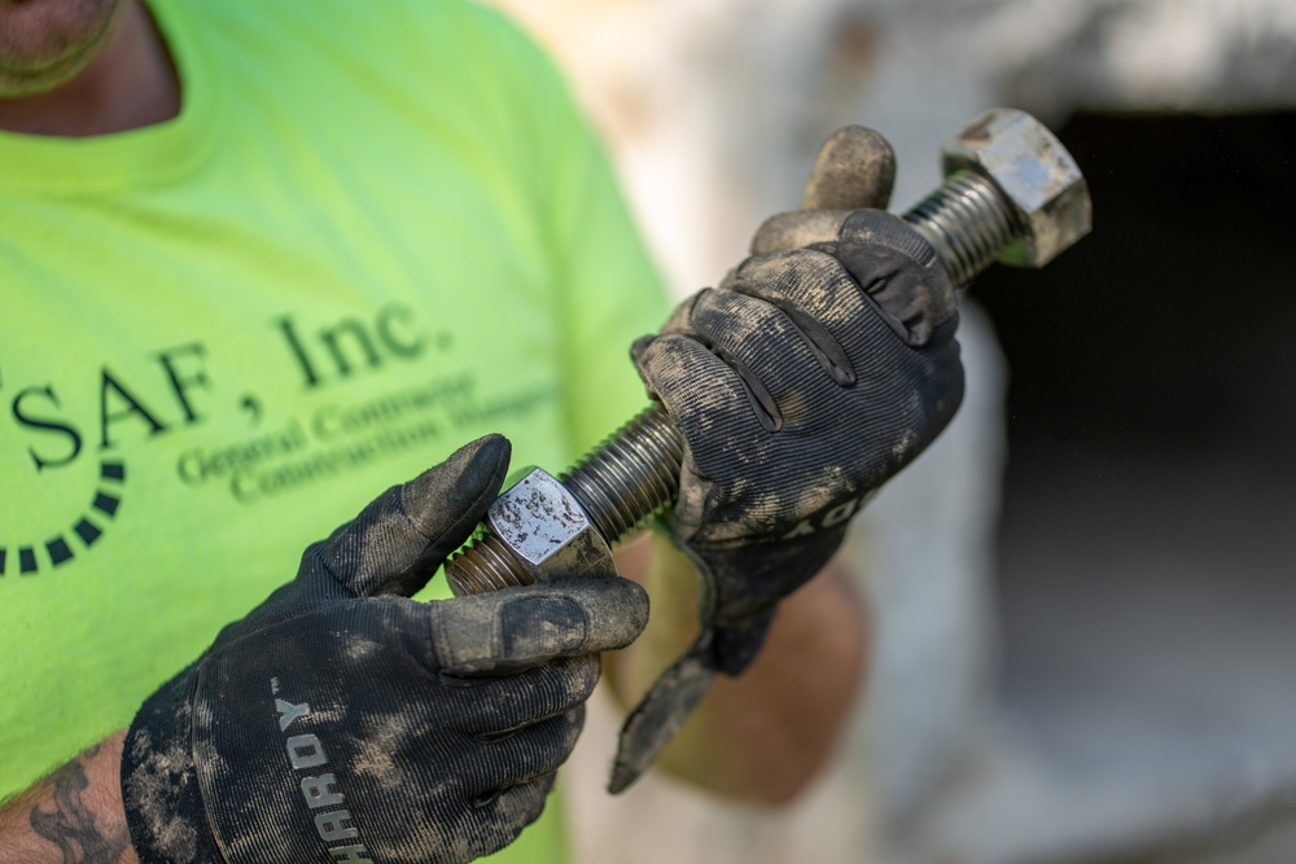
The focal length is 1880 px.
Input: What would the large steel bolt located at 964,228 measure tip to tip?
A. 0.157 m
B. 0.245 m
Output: B.
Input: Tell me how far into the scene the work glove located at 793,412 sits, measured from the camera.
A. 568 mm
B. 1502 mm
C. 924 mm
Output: A.
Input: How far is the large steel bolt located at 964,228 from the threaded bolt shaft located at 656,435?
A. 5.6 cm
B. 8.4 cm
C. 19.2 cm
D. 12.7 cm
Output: D.
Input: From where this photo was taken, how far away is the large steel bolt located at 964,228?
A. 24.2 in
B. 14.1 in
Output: A.
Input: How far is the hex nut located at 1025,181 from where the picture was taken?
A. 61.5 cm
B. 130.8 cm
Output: A.
